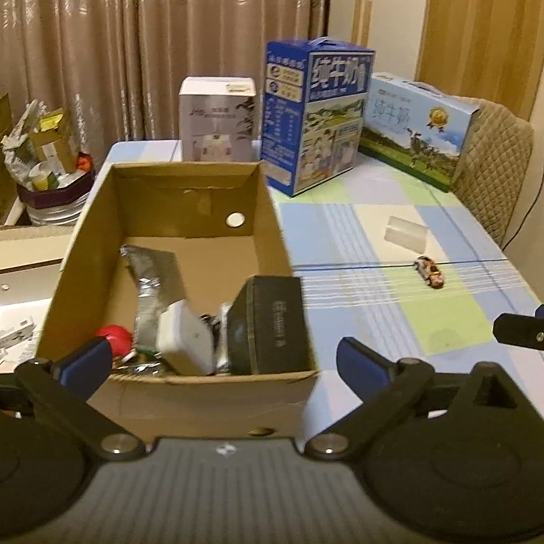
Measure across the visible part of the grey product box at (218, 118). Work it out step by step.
Actual size ≈ 13.3 cm
Endpoints: (179, 120), (253, 118)
Size in the image = sqrt((253 - 179)^2 + (120 - 118)^2) = 74 px
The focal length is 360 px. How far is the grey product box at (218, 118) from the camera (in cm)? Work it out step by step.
Distance = focal length * actual size / size in the image = 360 * 13.3 / 74 = 64.7 cm
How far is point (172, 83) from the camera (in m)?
1.533
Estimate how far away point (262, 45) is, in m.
1.404
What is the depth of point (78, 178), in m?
1.154
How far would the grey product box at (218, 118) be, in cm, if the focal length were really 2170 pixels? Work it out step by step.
Distance = focal length * actual size / size in the image = 2170 * 13.3 / 74 = 390.0 cm
